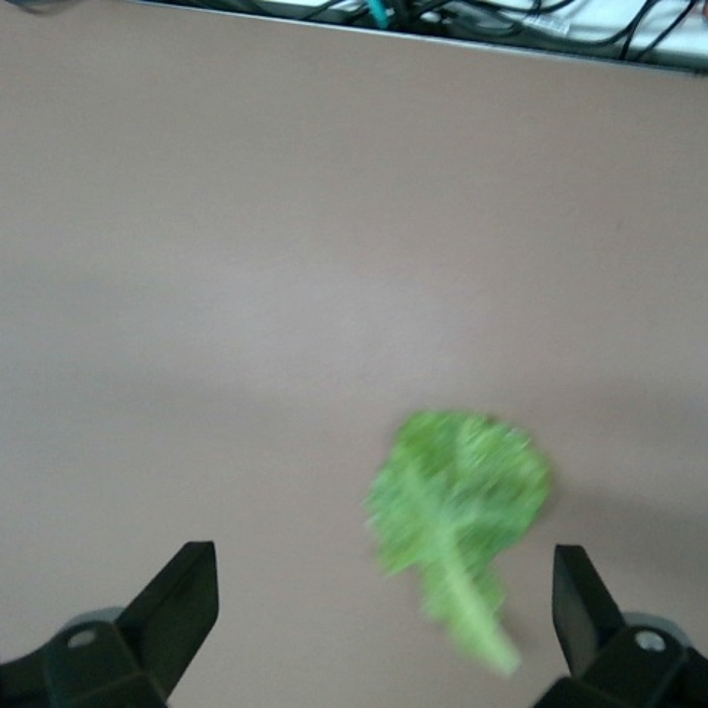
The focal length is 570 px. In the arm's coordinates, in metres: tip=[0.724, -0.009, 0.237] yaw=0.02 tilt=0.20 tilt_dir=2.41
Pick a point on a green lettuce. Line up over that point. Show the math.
Green lettuce: at (460, 490)
Spot straight below the gripper: (456, 466)
Gap right in the image ~ 0.002 m
Gap up in the image ~ -0.016 m
Image right, in the arm's axes = (cos(yaw), sin(yaw)) = (cos(0.02), sin(0.02)) = (1.000, 0.020)
Image up, in the arm's axes = (-sin(yaw), cos(yaw)) = (-0.020, 1.000)
Move = gap right * image right + gap up * image up = 0.002 * (1.000, 0.020) + (-0.016) * (-0.020, 1.000) = (0.002, -0.016) m
Goal = tip + move = (0.724, -0.009) + (0.002, -0.016) = (0.726, -0.025) m
Length of the move = sqrt(0.002**2 + (-0.016)**2) = 0.016 m
Lined up already (within 0.02 m)? 0.016 < 0.02, so yes
